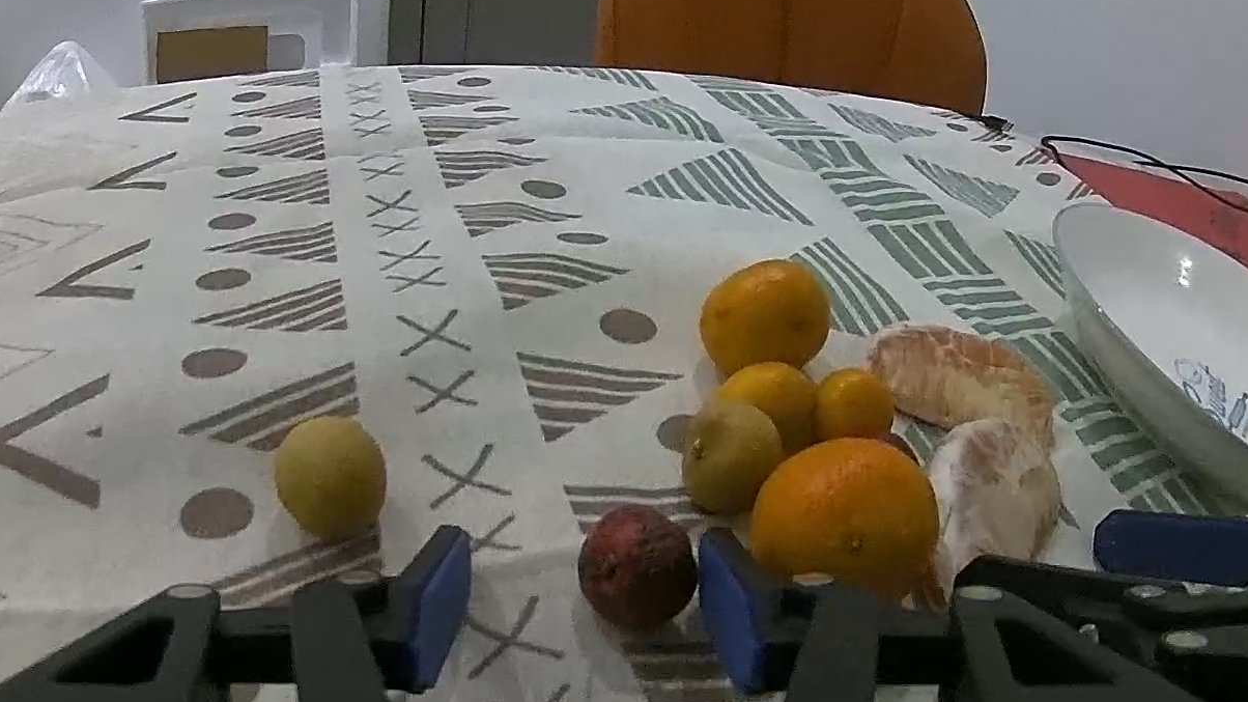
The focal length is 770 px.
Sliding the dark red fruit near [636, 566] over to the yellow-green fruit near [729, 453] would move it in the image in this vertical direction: up.
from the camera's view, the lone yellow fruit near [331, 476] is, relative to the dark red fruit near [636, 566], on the left.
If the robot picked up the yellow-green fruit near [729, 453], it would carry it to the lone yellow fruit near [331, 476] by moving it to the left in the frame.
